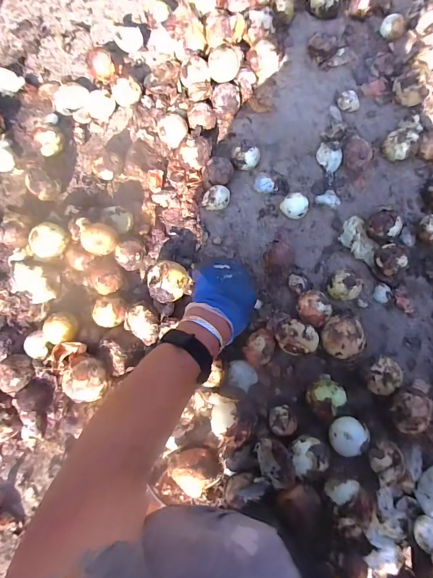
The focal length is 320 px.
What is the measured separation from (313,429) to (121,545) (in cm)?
43.9

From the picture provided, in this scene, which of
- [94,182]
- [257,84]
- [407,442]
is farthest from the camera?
[257,84]

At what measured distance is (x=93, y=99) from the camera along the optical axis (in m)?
0.629

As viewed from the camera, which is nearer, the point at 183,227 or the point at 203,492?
the point at 203,492

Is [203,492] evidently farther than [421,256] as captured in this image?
No

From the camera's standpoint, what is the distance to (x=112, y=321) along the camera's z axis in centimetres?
53.0

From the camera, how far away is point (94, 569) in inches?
7.05

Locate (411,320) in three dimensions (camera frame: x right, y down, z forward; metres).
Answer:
(0.352, 0.057, 0.583)

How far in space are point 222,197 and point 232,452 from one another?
41.7cm

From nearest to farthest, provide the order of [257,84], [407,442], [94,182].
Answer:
[407,442] < [94,182] < [257,84]

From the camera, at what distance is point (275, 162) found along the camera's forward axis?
636 millimetres

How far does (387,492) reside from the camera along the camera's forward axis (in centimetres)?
51.3

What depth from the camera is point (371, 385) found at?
0.523 metres

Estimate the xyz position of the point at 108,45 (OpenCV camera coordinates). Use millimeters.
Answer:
(-229, -517, 678)

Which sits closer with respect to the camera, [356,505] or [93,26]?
[356,505]

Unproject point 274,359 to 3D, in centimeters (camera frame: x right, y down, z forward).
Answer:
(10.1, 12.2, 56.0)

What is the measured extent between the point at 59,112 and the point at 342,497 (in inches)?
32.81

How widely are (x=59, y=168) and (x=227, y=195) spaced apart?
334 millimetres

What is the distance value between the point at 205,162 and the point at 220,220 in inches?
4.30

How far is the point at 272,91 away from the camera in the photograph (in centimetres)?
67.5

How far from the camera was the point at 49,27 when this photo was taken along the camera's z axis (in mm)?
681

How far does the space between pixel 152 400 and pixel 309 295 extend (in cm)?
33.2

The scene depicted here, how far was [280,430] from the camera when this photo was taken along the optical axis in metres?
0.503
